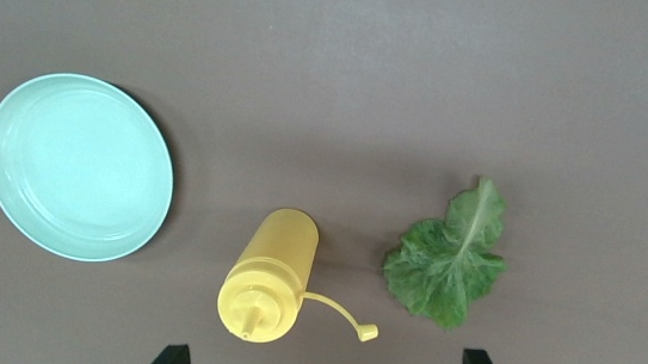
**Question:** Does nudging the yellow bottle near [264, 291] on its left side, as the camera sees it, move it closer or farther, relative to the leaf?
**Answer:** closer

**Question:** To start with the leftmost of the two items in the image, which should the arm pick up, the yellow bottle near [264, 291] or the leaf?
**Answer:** the yellow bottle

